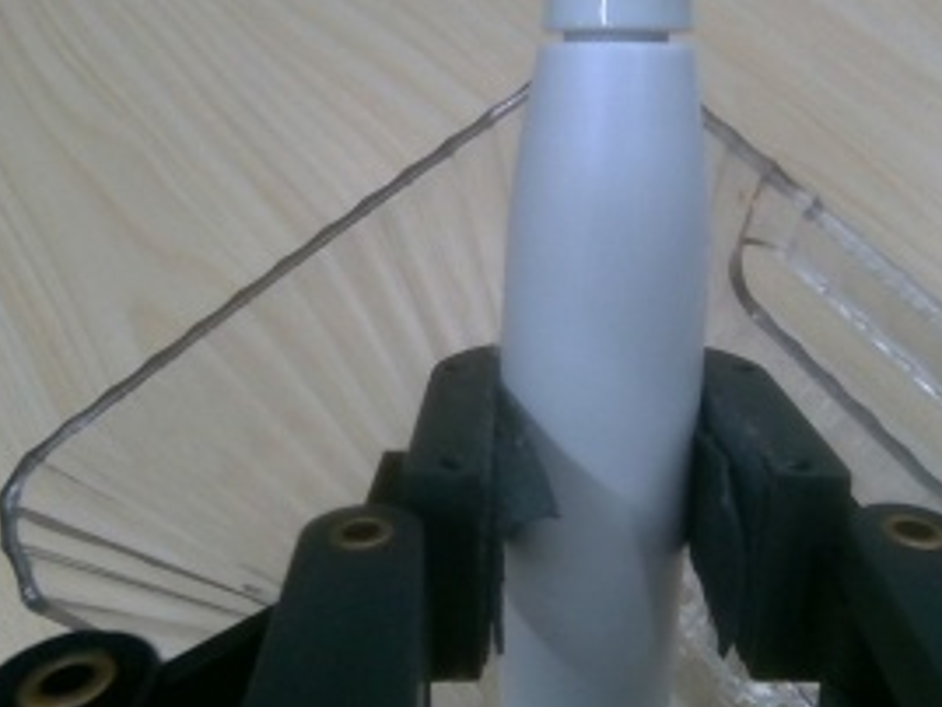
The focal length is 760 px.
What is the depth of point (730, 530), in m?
0.079
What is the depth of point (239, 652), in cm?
6.6
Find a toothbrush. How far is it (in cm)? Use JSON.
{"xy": [607, 229], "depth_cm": 8.0}
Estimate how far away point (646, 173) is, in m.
0.080
